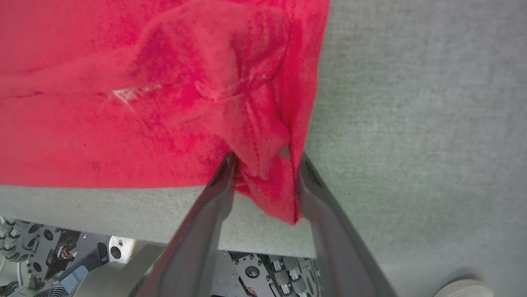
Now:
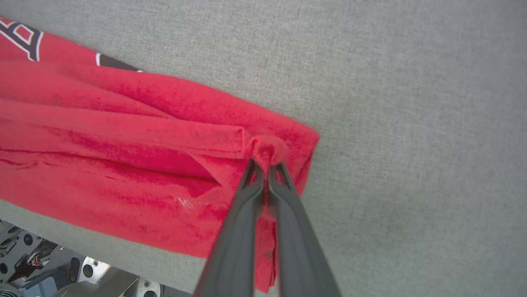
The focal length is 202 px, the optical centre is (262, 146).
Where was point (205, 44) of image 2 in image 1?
out of view
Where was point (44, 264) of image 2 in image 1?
[74, 255]
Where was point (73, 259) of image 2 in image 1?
[99, 244]
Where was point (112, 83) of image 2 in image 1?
out of view
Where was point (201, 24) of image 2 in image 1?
out of view
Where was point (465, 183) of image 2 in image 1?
out of view
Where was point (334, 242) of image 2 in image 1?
[398, 116]
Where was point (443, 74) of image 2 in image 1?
out of view
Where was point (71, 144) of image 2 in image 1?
out of view
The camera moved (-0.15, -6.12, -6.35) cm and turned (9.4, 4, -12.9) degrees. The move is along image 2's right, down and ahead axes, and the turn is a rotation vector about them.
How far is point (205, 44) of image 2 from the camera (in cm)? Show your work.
In image 1: out of view, so can't triangulate
Depth ≈ 15.2 cm
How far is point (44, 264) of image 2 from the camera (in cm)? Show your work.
In image 1: (74, 255)
Lens distortion: too large to triangulate
Depth ≈ 39.5 cm
